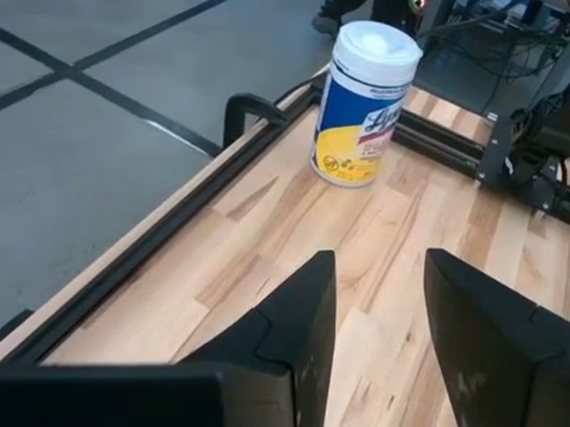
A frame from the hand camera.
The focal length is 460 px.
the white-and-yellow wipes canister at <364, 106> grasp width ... 10 cm
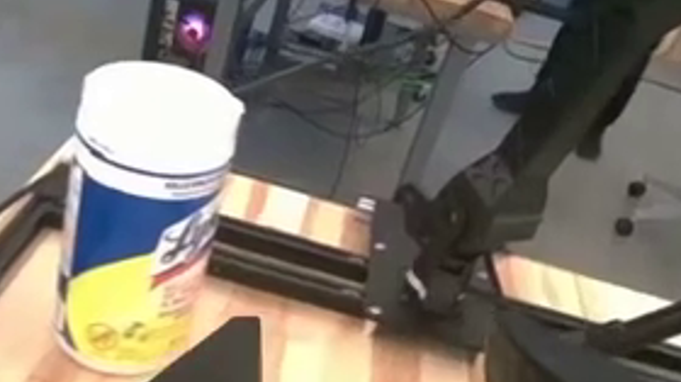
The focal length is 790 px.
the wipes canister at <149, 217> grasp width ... 10 cm
